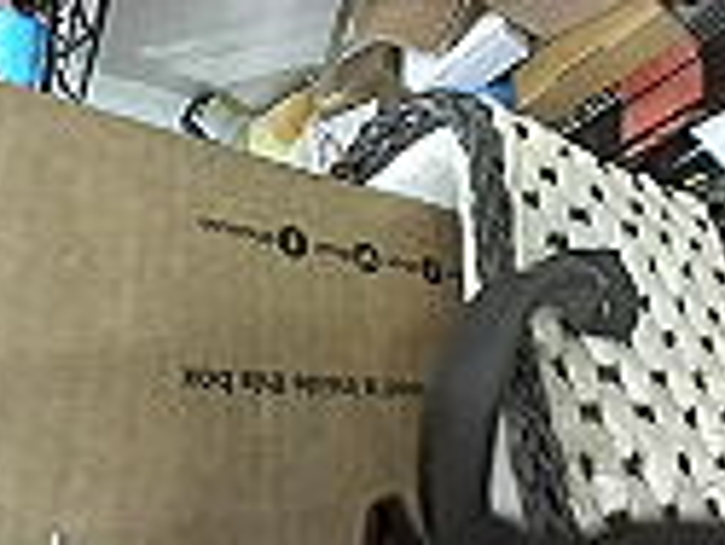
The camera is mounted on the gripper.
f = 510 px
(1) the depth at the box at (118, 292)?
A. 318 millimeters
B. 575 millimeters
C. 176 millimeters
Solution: C
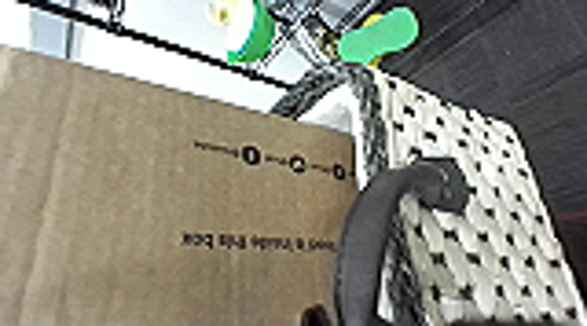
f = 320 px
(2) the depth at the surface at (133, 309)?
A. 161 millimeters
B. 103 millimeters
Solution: A
